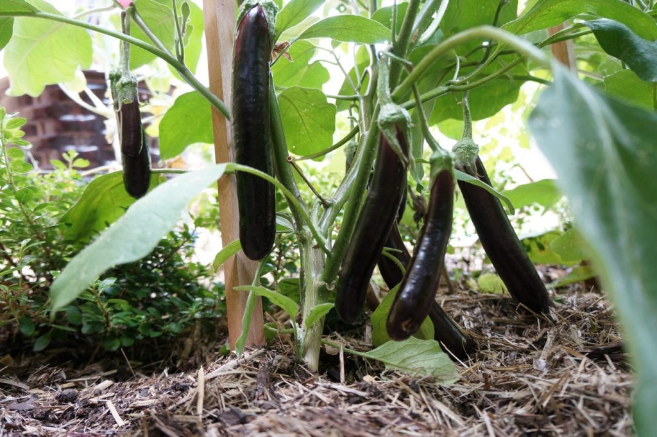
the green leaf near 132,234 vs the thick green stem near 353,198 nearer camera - The green leaf.
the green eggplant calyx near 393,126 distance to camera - 44.4 cm.
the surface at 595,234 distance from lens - 32.7 cm.
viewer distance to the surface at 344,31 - 60.1 cm.
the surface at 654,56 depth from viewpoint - 57.9 cm.
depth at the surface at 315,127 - 71.6 cm.
